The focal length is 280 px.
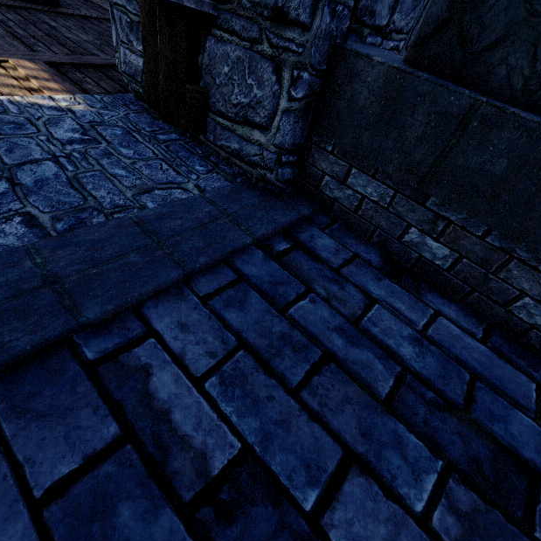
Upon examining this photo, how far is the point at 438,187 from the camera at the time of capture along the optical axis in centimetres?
173

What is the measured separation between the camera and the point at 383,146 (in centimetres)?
185

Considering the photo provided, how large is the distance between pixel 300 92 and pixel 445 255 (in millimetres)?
1453

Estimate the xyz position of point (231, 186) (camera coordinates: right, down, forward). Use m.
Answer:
(-0.31, -0.67, 2.23)

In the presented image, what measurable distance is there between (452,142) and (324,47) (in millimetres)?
979

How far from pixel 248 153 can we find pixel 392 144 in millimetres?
1064

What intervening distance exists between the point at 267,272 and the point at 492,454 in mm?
1382

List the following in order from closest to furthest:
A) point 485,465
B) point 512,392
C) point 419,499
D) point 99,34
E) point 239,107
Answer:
1. point 419,499
2. point 485,465
3. point 512,392
4. point 239,107
5. point 99,34

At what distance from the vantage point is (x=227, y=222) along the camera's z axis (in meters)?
1.90

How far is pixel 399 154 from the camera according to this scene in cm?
180

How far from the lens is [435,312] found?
182 cm

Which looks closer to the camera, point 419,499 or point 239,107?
point 419,499

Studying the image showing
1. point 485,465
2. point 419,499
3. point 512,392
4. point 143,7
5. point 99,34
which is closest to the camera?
point 419,499

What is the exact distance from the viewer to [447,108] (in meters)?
1.55

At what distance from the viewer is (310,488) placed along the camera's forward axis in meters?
1.00

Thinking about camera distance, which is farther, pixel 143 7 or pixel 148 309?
pixel 143 7

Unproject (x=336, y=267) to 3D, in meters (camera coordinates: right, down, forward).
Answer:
(0.45, -0.02, 1.92)

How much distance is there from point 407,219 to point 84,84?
3680mm

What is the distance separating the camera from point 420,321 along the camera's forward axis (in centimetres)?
170

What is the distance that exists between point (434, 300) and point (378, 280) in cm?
41

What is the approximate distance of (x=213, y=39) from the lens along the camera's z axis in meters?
2.01

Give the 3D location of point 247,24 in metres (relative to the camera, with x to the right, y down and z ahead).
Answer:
(-0.15, -1.57, 1.79)

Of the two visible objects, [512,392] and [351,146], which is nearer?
[512,392]
